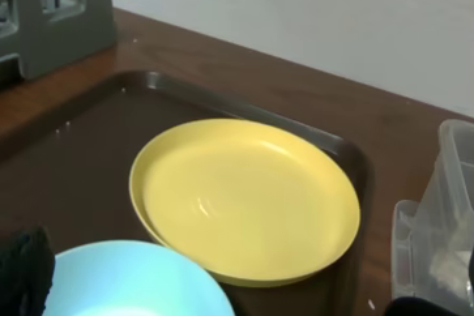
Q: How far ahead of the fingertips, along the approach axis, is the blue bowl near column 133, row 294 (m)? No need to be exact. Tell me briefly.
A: Close to 0.10 m.
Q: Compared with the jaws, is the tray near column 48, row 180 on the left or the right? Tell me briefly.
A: left
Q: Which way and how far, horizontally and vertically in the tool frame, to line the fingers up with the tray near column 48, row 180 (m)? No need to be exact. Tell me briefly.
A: Shift 0.16 m left and 0.12 m down.
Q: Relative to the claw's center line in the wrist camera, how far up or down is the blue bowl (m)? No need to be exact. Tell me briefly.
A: Looks like 0.13 m down.
